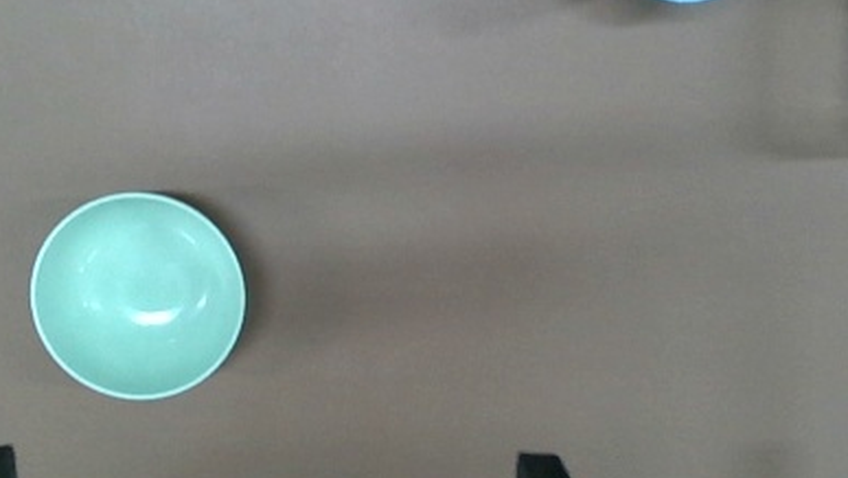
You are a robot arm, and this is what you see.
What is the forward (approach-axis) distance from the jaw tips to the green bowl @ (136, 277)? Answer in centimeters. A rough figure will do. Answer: 41
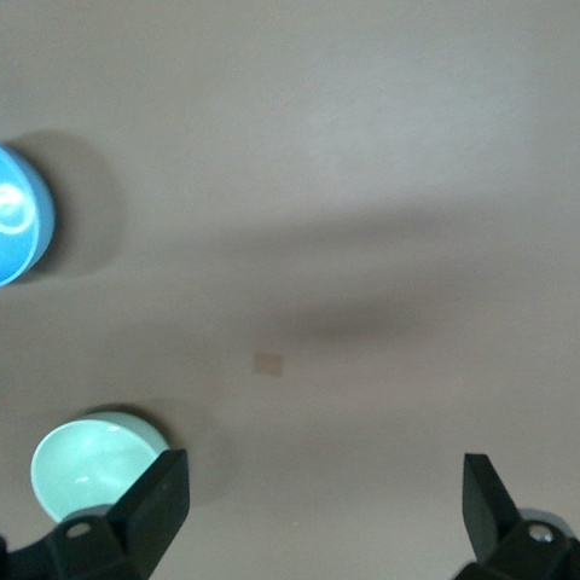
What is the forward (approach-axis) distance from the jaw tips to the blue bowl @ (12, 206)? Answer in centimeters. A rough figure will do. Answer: 28
